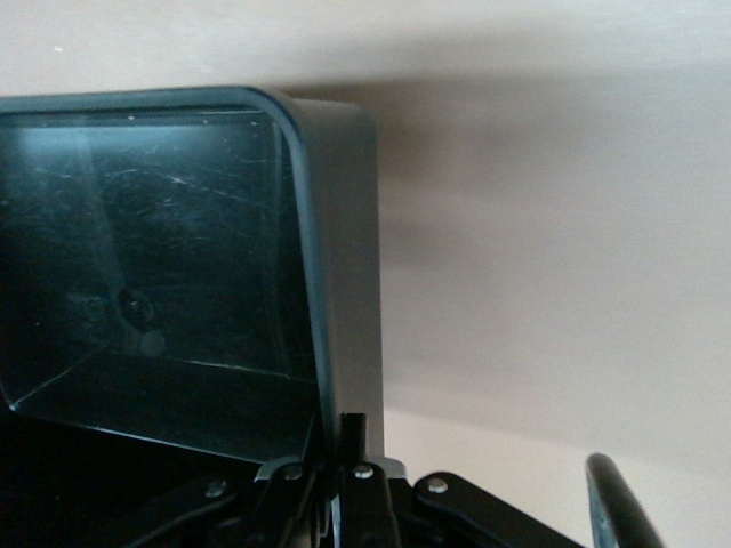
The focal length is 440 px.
Input: quick check: the spot at (408, 420) or the spot at (423, 295) closer to cam? Reply in plain English.
Output: In the depth comparison of the spot at (408, 420) and the spot at (423, 295), the closer one is the spot at (423, 295).
Input: Can you tell how far the spot at (226, 80) is from the camera (centimeters)? Reply in plain English.
Output: The spot at (226, 80) has a depth from the camera of 30.7 cm.
Input: Estimate depth: the spot at (152, 422). Use centimeters. Reply in plain English.
Output: The z-distance from the camera to the spot at (152, 422) is 29.0 cm.
Input: camera to the spot at (21, 56) distance pls
Use centimeters. Reply in plain English.
Output: From where the picture was taken, the spot at (21, 56) is about 36.0 cm away.
Input: Is the spot at (422, 46) more distant from the camera than 10 cm? Write 1 for yes and 0 for no.
Output: 1
Input: Distance of the spot at (202, 307) from the lens (centimeters)? Reply in plain English.
Output: By my estimate, the spot at (202, 307) is 27.4 cm from the camera.
Input: How far does the spot at (422, 46) sit from the spot at (423, 295) (centimeters)? Reply in plain English.
Output: Going straight from the spot at (423, 295) to the spot at (422, 46) covers 16.5 cm.
